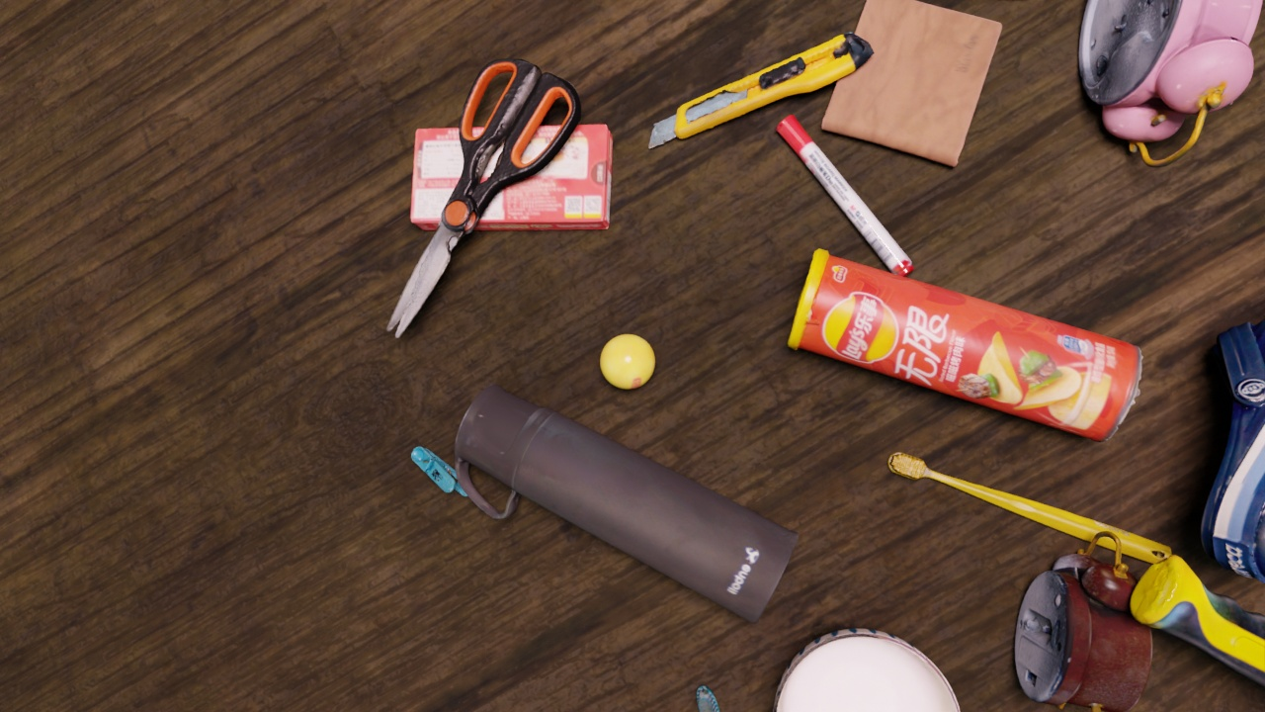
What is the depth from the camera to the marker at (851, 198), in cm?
66.0
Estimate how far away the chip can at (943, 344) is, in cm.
61.1
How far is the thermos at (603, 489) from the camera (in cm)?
64.1
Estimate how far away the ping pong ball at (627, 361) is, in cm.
65.9
